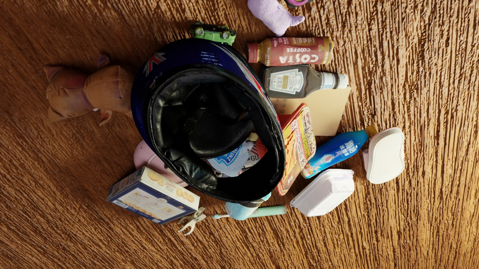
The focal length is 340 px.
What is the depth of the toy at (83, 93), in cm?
70.1
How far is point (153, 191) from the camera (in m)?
0.89
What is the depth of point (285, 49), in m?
0.68
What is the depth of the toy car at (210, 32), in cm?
68.0
